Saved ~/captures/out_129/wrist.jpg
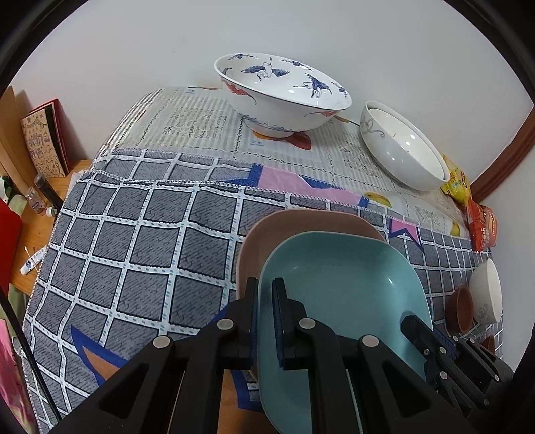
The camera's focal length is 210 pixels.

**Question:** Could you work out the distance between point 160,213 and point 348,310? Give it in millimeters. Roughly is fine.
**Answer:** 171 mm

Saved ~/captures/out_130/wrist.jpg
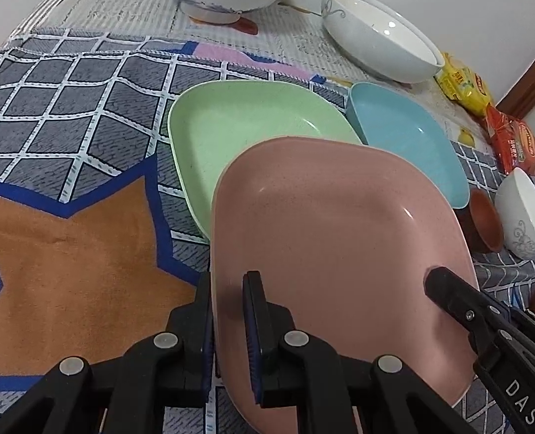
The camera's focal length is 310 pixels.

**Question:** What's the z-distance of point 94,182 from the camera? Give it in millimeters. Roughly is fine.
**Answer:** 150 mm

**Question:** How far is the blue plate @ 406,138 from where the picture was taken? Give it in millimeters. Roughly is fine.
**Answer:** 301 mm

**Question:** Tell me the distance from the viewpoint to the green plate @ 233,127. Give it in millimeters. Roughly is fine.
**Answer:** 215 mm

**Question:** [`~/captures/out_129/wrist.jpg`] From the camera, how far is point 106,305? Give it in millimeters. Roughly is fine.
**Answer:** 110 mm

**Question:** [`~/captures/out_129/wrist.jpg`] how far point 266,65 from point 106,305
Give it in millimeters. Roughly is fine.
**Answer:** 364 mm

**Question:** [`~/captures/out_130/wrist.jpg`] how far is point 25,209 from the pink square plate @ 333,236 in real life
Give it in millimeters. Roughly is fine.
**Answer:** 163 mm

